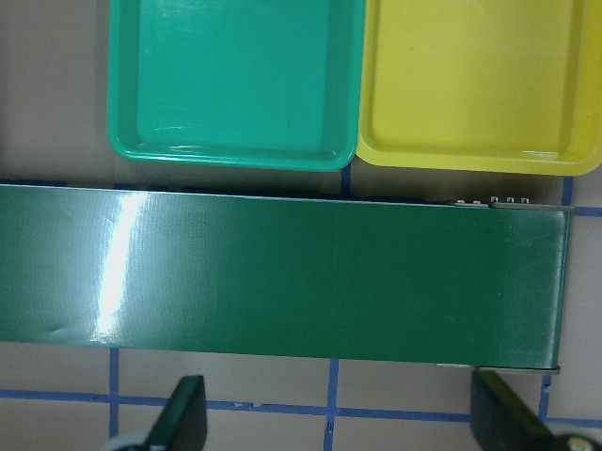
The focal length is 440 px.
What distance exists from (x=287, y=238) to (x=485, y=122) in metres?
0.244

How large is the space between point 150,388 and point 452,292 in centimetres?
34.5

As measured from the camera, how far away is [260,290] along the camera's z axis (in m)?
0.414

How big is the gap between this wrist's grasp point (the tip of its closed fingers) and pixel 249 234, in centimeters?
26.0

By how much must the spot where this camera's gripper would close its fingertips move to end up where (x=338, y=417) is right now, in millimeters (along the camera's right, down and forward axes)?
(28, 158, 331)

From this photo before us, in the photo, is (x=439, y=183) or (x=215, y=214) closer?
(x=215, y=214)

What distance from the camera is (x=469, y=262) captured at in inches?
16.05

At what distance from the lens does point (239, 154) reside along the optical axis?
0.448 metres

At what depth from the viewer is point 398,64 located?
454mm

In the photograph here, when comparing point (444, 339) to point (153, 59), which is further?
point (153, 59)

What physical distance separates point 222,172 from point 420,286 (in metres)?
0.235

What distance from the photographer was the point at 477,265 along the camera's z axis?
16.06 inches

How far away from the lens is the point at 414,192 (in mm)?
469

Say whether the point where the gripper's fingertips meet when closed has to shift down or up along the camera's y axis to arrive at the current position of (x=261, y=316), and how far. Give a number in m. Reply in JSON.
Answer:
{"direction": "down", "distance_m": 0.029}

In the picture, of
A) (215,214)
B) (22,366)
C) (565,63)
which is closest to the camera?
(215,214)

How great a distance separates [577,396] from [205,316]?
0.420 meters

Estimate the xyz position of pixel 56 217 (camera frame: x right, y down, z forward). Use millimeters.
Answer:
(-231, -8, 410)

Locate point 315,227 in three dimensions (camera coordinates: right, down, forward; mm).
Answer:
(12, 2, 406)

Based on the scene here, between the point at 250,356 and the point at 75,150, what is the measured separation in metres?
0.293

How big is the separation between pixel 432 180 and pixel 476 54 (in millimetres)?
137

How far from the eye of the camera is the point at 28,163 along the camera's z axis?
47.0 cm

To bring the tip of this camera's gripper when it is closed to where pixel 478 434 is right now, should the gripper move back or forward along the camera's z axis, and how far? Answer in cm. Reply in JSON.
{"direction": "back", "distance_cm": 2.0}

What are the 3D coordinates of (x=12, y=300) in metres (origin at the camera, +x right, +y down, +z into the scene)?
(-0.279, 0.072, 0.419)

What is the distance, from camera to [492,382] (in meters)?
0.133

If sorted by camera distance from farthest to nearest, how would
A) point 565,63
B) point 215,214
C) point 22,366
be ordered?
point 22,366 > point 565,63 > point 215,214

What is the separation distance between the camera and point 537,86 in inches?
17.87

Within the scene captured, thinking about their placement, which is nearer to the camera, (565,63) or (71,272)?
(71,272)
